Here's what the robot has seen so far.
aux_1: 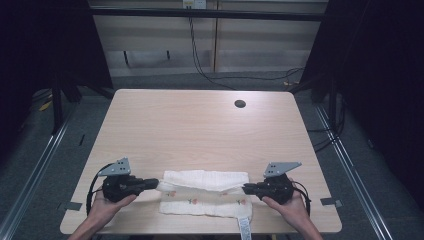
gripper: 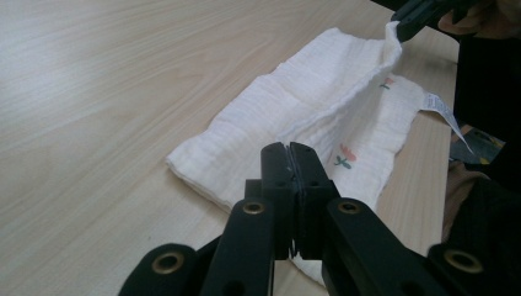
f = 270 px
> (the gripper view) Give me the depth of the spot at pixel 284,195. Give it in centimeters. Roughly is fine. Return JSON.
{"result_cm": 8}
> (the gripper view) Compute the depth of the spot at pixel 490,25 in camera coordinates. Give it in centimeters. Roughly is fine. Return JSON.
{"result_cm": 31}
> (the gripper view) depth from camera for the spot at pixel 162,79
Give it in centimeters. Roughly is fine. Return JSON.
{"result_cm": 24}
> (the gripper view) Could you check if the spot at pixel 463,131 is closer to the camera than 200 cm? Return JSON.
{"result": true}
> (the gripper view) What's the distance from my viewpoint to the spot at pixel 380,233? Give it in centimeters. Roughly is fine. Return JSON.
{"result_cm": 6}
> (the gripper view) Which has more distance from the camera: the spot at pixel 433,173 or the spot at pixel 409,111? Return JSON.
{"result": "spot at pixel 409,111"}
